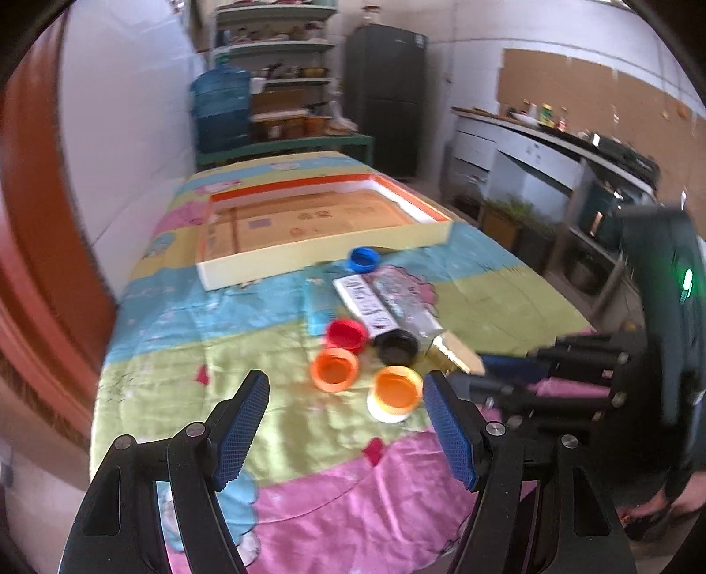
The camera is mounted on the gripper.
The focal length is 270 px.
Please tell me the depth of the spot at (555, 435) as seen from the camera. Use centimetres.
8.2
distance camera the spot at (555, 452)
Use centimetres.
5.8
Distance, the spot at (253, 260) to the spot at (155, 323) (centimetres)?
11.6
